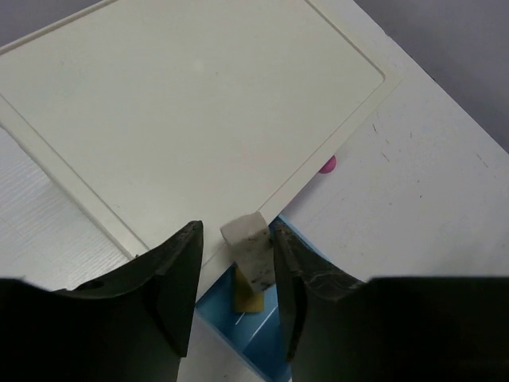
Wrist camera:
Input: Tell the distance of the fingers tips to the smudged grey-white eraser block. (Unit: cm) Tell me briefly.
Output: Estimated at 0.6 cm.
